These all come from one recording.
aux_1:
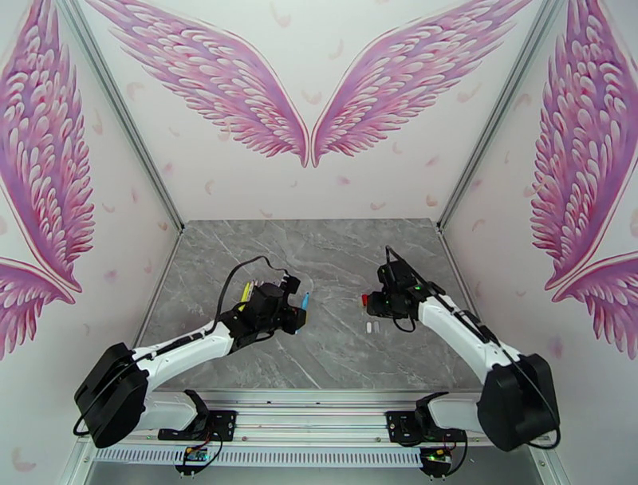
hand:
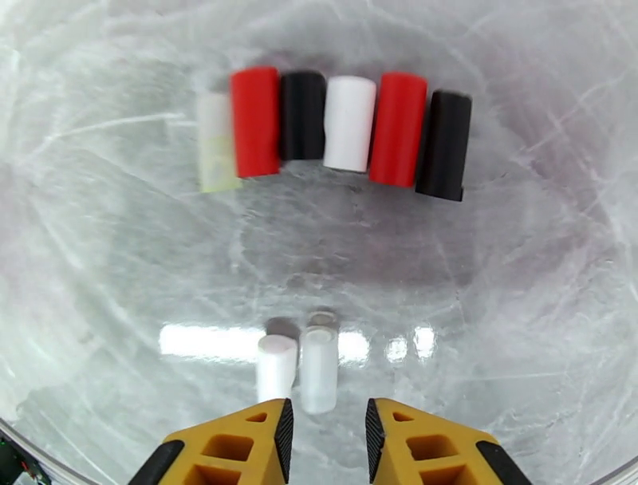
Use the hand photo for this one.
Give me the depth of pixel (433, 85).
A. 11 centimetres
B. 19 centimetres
A
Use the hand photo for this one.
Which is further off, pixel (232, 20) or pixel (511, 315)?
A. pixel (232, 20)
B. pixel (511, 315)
B
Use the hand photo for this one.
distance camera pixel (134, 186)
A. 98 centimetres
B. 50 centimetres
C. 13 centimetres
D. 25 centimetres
C
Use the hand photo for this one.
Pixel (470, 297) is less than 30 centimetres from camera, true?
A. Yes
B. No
A
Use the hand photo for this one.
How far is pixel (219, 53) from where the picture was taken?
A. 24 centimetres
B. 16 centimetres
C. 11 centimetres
C
